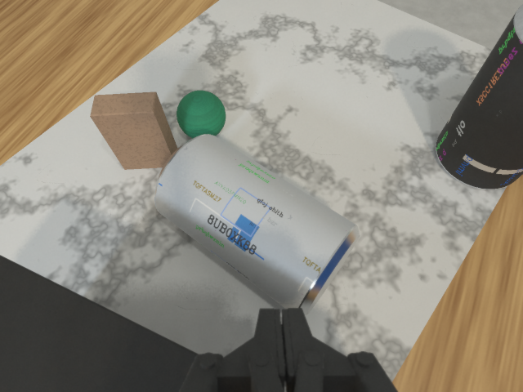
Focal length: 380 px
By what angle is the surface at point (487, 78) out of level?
Around 90°.
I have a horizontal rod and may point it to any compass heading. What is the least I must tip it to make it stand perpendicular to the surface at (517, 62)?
Around 0°.
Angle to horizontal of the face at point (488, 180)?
Around 90°.
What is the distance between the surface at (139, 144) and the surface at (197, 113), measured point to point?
Around 4.9 centimeters.
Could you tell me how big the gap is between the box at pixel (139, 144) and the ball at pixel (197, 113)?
Around 0.9 centimeters.
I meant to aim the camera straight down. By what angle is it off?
Around 29°.
